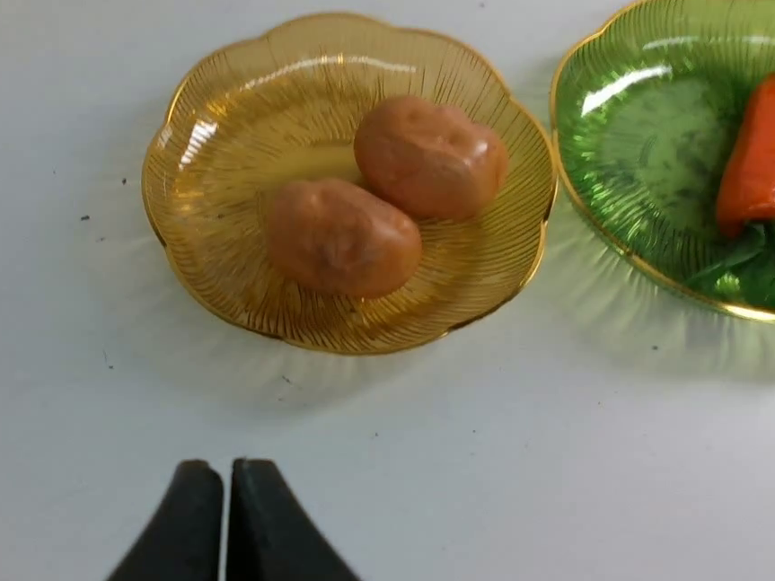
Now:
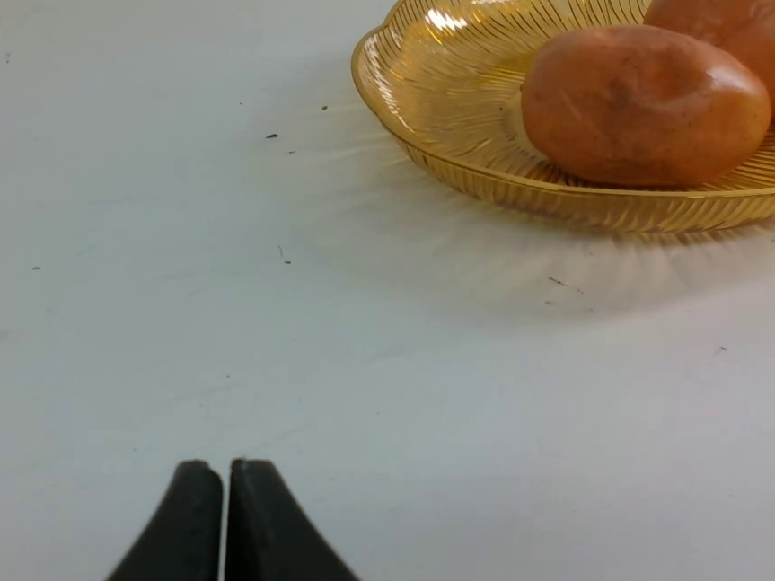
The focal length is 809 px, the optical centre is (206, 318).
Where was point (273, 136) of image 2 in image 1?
[85, 217]
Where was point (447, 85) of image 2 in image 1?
[217, 171]
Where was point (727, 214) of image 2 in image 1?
[386, 342]
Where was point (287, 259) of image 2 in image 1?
[108, 363]
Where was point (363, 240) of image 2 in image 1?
[160, 341]
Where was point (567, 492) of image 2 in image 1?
hidden
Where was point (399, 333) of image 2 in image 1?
[187, 433]
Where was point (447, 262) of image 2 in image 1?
[218, 363]
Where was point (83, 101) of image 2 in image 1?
out of view
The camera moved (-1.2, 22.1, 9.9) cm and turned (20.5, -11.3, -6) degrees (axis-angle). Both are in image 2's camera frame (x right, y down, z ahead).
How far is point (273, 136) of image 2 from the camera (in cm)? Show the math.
In image 1: (85, 217)
Lens distortion: small
With the camera's turn undone = (85, 217) rotated by (-20.5, 11.3, 6) degrees = (242, 507)
Shift in y = 507 - 136 = 371 px
Pixels from centre = 507 - 318 = 189 px
Depth = (focal length · move down - pixels from centre · move ahead) / shift = (809 · 22.1 - 189 · 9.9) / 371 = (17878.9 - 1871.1) / 371 = 16007.8 / 371 = 43.1 cm
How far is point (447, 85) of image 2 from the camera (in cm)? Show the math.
In image 1: (217, 171)
Lens distortion: small
With the camera's turn undone = (217, 171) rotated by (-20.5, 11.3, 6) degrees = (381, 475)
Shift in y = 475 - 85 = 390 px
Pixels from centre = 475 - 318 = 157 px
Depth = (focal length · move down - pixels from centre · move ahead) / shift = (809 · 22.1 - 157 · 9.9) / 390 = (17878.9 - 1554.3) / 390 = 16324.6 / 390 = 41.9 cm
